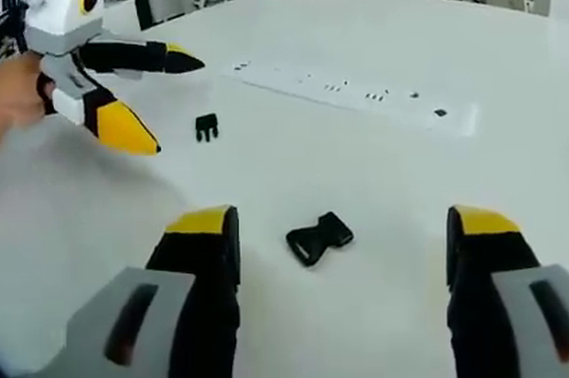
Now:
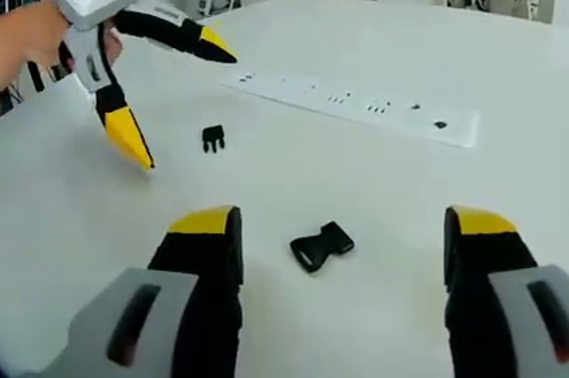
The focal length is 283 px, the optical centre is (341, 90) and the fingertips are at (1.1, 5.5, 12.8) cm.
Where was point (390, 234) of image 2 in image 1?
[390, 225]
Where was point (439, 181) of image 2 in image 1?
[438, 170]
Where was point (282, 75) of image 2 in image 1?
[276, 64]
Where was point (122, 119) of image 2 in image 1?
[115, 111]
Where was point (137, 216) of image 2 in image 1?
[133, 205]
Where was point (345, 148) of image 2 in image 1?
[342, 135]
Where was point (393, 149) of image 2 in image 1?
[391, 137]
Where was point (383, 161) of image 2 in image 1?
[381, 149]
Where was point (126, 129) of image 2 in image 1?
[121, 118]
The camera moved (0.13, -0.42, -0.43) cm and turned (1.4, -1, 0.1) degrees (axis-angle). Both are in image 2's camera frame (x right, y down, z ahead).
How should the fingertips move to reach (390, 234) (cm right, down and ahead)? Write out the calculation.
In image 1: (390, 225)
Lens distortion: too large to triangulate
Depth by eye ≈ 13.5 cm
Right of the camera ≈ 2.6 cm
Down from the camera ≈ 7.7 cm
From the fingertips = (right, down, depth) − fingertips = (2.6, 7.7, 13.5) − (1.1, 5.5, 12.8) = (1.5, 2.2, 0.7) cm
Is that point where the fingertips would close? no
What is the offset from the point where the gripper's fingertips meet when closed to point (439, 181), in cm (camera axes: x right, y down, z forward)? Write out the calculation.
In image 1: (438, 170)
Lens distortion: small
Without the rotation = (438, 170) rotated by (-1.4, 1, -0.1) degrees = (444, 178)
Disparity in x = 444 − 439 = 5 px, too small to triangulate
Depth by eye ≈ 16.7 cm
Right of the camera ≈ 6.3 cm
Down from the camera ≈ 5.9 cm
From the fingertips = (right, down, depth) − fingertips = (6.3, 5.9, 16.7) − (1.1, 5.5, 12.8) = (5.2, 0.4, 3.9) cm
Is that point where the fingertips would close? no
